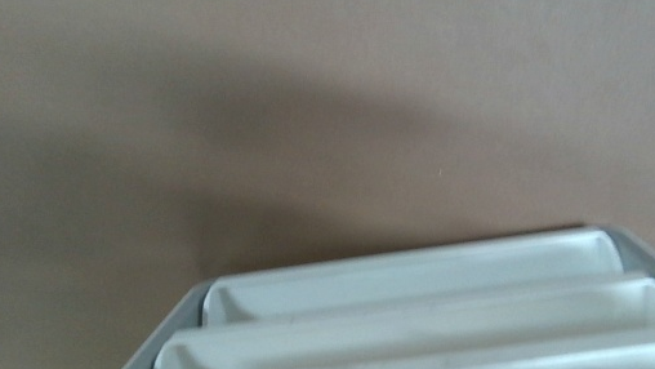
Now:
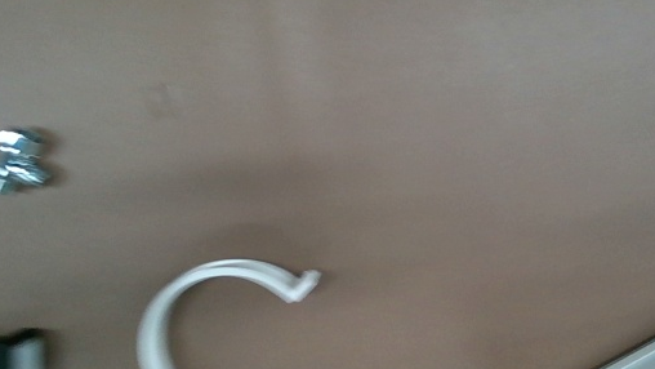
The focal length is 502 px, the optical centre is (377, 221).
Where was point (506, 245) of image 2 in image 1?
[264, 12]
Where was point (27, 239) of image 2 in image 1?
out of view
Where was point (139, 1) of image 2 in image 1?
out of view
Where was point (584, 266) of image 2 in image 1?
[373, 97]
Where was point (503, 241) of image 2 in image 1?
[262, 4]
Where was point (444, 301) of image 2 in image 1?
[149, 65]
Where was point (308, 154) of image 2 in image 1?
out of view
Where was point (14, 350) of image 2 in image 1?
out of view
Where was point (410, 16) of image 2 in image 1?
out of view
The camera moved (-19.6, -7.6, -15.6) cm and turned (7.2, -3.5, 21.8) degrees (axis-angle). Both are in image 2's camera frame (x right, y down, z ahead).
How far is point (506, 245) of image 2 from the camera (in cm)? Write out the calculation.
In image 1: (264, 12)
Lens distortion: small
Corrected for the turn = (264, 12) rotated by (-7.2, 3.5, -21.8) degrees = (245, 131)
Shift in x = 245 - 506 = -261 px
Pixels from centre = 245 - 377 = -132 px
Depth = (focal length * move right - pixels from centre * move ahead) / shift = (502 * (-19.6) - (-132) * (-15.6)) / (-261) = (-9839.2 - 2059.2) / (-261) = -11898.4 / (-261) = 45.6 cm
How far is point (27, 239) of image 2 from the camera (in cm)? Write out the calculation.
In image 1: out of view, so can't triangulate
Depth by eye: about 43.7 cm
